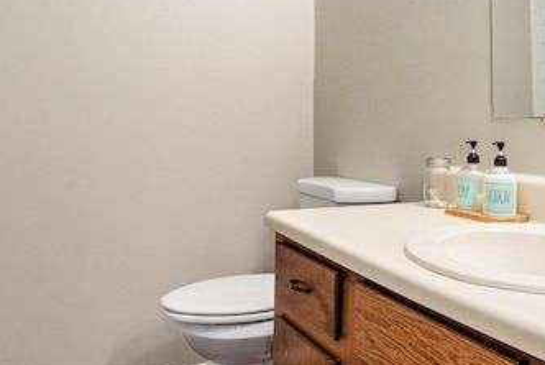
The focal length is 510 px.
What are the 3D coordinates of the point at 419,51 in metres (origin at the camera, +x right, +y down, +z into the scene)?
(0.48, -0.42, 1.56)

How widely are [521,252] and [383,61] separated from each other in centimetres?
94

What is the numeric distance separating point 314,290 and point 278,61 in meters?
1.31

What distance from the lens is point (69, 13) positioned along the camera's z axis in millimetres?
1883

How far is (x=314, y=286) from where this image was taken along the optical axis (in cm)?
111

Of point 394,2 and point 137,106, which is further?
point 137,106

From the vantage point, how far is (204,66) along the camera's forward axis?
2.07 metres

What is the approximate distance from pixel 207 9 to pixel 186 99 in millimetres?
381

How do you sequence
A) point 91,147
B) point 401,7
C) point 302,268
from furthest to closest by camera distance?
1. point 91,147
2. point 401,7
3. point 302,268

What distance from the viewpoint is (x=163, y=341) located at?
215 cm

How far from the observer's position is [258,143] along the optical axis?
219 centimetres

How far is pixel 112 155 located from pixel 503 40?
1.44 m

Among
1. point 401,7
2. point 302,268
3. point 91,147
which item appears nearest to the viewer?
point 302,268

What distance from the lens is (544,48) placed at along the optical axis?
1.15 m

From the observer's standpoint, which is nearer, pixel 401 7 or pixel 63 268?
pixel 401 7

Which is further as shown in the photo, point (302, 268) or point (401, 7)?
point (401, 7)

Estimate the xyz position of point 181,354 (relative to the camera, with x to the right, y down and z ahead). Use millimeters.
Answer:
(-345, 665, 2174)

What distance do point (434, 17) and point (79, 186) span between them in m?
1.39

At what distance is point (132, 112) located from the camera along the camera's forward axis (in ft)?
6.55

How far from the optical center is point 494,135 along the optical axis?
1.31m

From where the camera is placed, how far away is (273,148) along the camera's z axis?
87.4 inches

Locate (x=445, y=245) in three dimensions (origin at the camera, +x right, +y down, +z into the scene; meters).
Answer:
(0.34, 0.12, 0.98)

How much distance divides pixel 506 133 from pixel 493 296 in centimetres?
74
